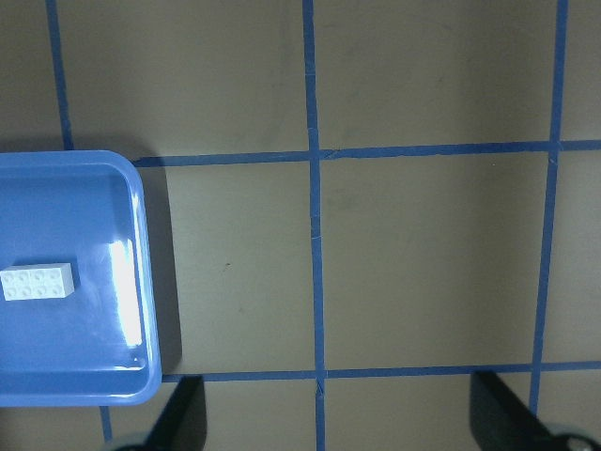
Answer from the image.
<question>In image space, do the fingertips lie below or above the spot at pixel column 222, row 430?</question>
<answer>In the picture, the fingertips are above the spot at pixel column 222, row 430.</answer>
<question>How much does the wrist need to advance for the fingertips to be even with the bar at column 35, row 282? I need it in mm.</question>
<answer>Close to 280 mm.</answer>
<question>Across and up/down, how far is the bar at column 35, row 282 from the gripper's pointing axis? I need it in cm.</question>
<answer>It's 28.5 cm left and 3.1 cm down in the gripper's frame.</answer>
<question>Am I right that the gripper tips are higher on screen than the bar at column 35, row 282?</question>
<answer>No.</answer>
